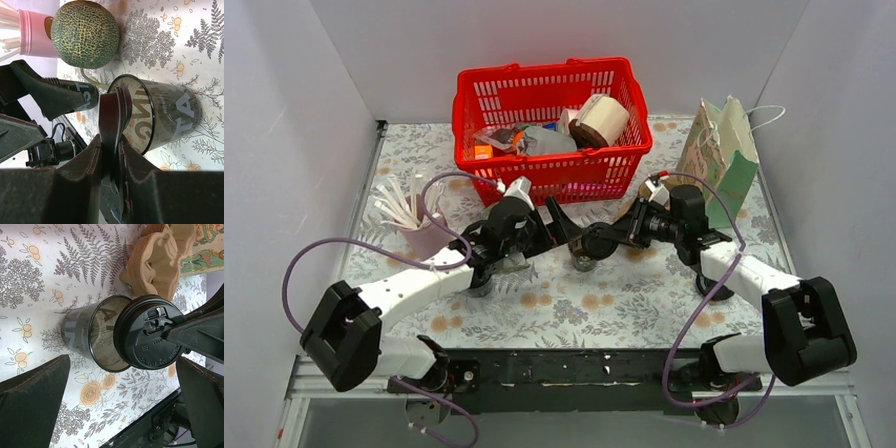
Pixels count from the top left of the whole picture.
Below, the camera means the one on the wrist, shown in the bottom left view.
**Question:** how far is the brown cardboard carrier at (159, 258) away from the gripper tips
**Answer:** It's 24.6 centimeters.

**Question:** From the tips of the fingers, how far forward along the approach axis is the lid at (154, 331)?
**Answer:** Close to 4.6 centimeters.

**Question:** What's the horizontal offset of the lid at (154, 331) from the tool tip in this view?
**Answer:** I'd say 3.2 centimeters right.

